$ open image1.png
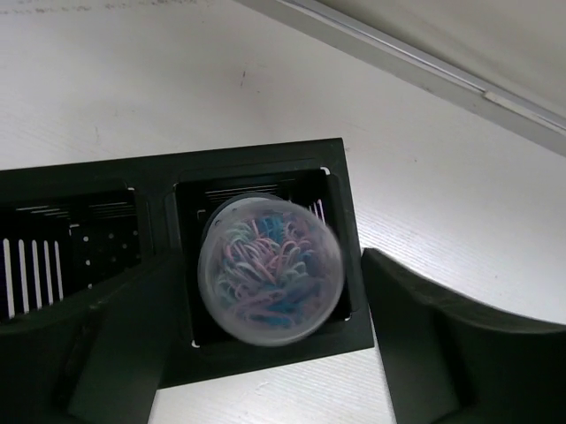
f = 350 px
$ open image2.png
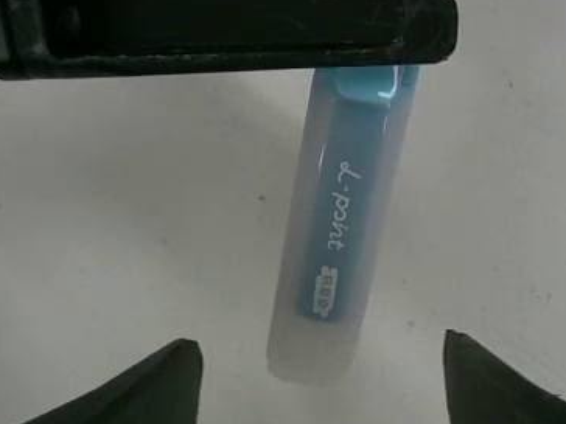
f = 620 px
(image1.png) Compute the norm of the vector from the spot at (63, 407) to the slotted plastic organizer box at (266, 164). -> 123 mm
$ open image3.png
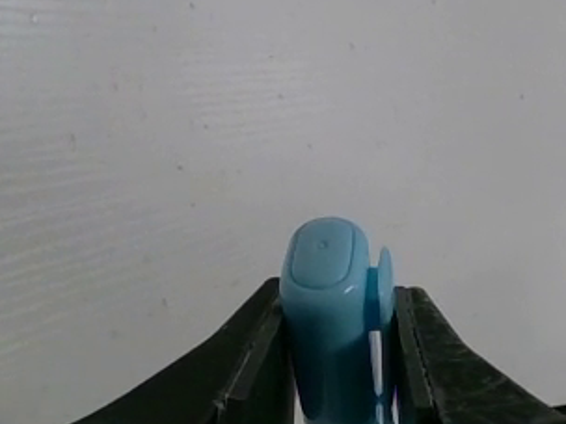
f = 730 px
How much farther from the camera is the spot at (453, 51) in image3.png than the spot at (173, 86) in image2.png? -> 100 mm
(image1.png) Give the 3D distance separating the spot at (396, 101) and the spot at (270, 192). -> 201 mm
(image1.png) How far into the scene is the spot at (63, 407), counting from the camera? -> 72 mm
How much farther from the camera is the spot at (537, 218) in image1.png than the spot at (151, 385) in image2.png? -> 224 mm
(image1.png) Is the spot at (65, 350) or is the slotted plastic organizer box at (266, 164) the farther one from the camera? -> the slotted plastic organizer box at (266, 164)
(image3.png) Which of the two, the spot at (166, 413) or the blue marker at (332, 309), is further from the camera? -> the blue marker at (332, 309)
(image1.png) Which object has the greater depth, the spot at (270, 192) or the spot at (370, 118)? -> the spot at (370, 118)
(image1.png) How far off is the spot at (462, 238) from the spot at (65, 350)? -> 327 mm
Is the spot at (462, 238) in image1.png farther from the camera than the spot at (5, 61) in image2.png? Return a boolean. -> true
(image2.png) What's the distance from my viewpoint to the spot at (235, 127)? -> 312 mm
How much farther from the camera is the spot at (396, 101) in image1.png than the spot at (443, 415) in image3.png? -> 250 mm
